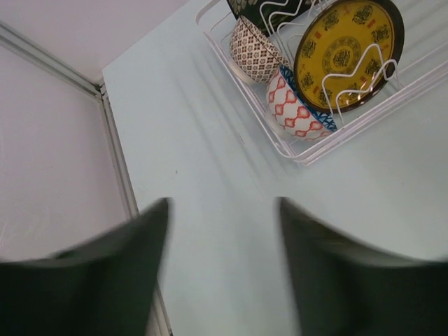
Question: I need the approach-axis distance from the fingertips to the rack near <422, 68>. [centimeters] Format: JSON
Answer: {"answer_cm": 27.9}

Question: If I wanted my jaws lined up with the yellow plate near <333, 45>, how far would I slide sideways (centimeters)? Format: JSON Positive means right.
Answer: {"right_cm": 14.4}

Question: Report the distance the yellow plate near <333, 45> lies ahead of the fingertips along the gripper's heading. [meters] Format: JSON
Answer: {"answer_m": 0.273}

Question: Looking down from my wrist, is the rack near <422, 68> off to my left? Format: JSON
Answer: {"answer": false}

